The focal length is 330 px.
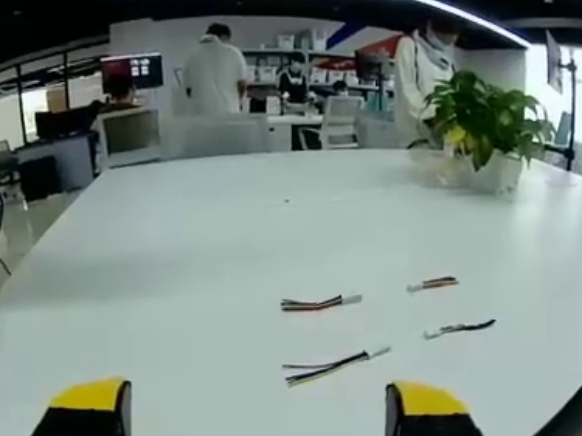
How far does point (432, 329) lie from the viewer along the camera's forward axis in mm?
299

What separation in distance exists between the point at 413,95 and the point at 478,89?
2.874 feet

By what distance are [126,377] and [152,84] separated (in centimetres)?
339.9

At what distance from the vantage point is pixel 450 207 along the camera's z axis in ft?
2.183

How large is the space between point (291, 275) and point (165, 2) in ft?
19.023

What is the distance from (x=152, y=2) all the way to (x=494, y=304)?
5.969 m

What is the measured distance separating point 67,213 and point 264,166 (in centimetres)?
59.6

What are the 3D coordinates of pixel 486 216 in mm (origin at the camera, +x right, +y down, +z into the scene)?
(426, -8, 620)

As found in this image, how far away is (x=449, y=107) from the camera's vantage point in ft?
2.582

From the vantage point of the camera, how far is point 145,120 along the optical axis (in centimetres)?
193.7

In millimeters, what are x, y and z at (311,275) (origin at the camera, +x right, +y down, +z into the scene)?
(25, 71, 403)

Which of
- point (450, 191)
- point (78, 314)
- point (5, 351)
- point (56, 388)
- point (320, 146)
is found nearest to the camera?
point (56, 388)

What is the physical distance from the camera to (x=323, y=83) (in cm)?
566.7

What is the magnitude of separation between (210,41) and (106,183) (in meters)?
1.952

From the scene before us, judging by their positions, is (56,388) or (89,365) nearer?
(56,388)

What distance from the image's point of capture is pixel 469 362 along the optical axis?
0.825 ft

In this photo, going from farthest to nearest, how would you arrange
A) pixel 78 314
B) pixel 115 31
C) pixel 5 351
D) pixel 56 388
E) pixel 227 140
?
pixel 115 31 → pixel 227 140 → pixel 78 314 → pixel 5 351 → pixel 56 388

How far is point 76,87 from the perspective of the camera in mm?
4594

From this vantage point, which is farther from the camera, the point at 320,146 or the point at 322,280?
the point at 320,146

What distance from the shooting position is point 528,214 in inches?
24.94

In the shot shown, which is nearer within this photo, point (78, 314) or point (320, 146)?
point (78, 314)

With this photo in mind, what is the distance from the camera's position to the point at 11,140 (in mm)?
4006

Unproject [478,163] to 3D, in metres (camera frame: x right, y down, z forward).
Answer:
(0.485, -0.143, 0.737)
